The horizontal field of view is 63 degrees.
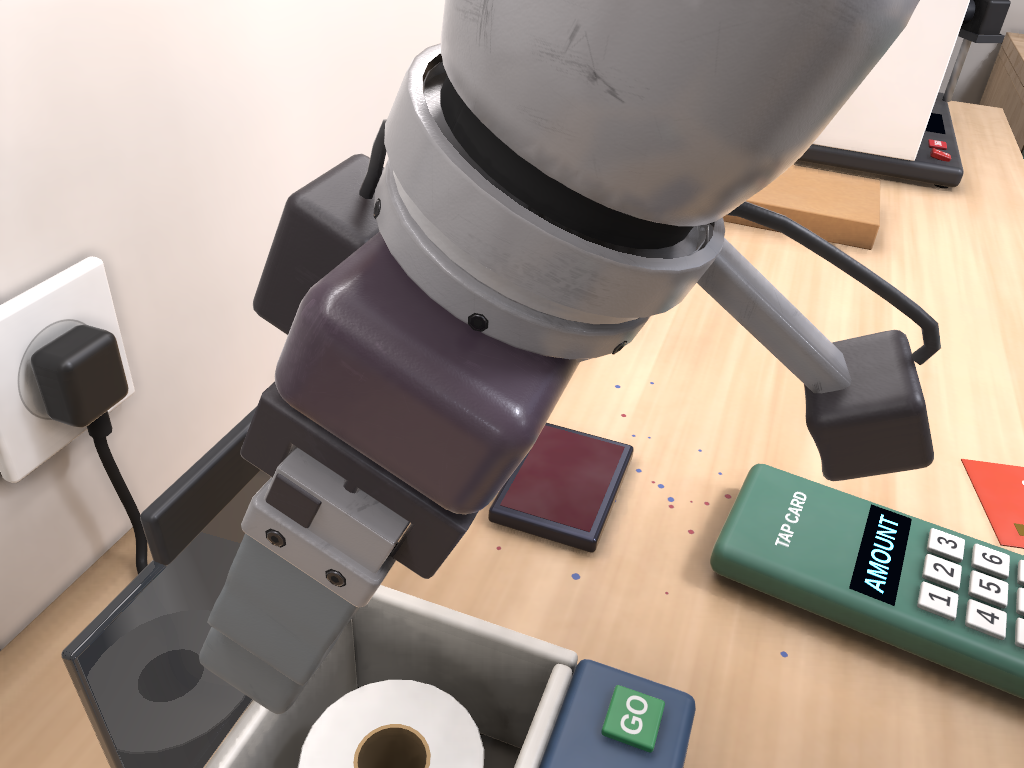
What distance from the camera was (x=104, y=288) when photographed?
16.57 inches

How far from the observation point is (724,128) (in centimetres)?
12.2

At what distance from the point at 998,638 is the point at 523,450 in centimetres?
39.7

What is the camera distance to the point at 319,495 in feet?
0.541

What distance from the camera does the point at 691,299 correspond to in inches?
30.47

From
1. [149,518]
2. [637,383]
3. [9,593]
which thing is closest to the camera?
[149,518]

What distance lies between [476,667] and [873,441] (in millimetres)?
234

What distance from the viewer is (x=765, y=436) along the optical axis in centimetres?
61.0

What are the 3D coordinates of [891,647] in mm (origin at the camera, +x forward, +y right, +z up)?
(460, 210, -145)

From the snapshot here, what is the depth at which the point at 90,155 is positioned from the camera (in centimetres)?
40.4

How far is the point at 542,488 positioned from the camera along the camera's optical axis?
0.532 m

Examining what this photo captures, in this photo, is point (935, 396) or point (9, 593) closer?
point (9, 593)

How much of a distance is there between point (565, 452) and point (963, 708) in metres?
0.266

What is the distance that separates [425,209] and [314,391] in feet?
0.131

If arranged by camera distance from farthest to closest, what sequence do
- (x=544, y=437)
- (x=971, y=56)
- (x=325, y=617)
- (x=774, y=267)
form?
(x=971, y=56), (x=774, y=267), (x=544, y=437), (x=325, y=617)

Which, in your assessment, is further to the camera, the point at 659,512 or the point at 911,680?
the point at 659,512

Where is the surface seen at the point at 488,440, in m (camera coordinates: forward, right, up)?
(0.147, -0.004, -0.010)

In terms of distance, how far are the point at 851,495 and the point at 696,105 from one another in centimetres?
45.6

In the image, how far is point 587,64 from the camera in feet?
0.388

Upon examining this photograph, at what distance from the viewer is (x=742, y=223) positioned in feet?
3.010

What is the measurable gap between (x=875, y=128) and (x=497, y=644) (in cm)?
92.5

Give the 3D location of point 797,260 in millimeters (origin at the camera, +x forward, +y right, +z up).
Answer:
(855, 293, 127)

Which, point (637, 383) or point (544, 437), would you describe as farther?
point (637, 383)
